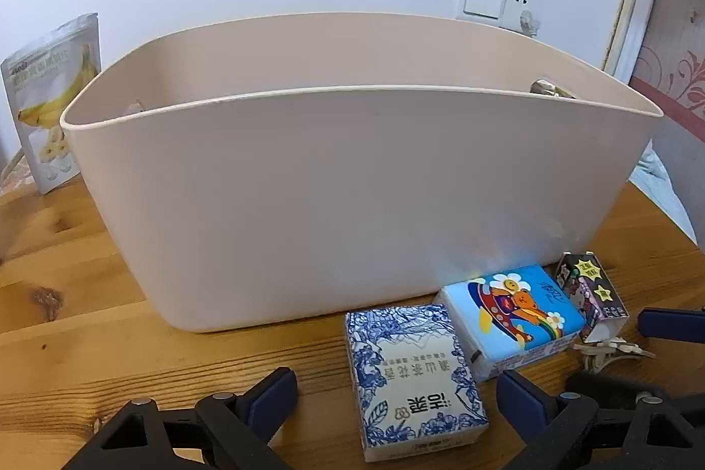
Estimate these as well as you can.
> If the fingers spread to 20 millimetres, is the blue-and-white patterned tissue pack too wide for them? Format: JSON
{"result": true}
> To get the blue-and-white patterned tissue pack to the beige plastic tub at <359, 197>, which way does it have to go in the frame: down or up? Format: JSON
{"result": "up"}
